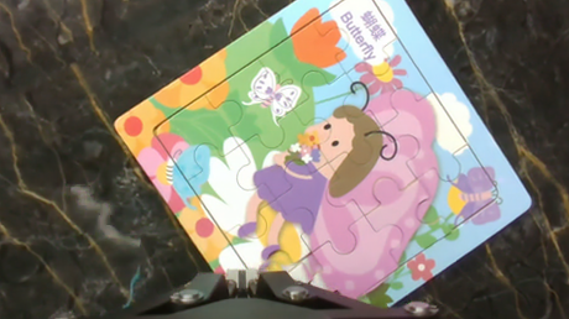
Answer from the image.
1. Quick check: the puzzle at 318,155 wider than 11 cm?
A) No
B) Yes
B)
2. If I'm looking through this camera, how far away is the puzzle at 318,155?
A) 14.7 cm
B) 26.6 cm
B)
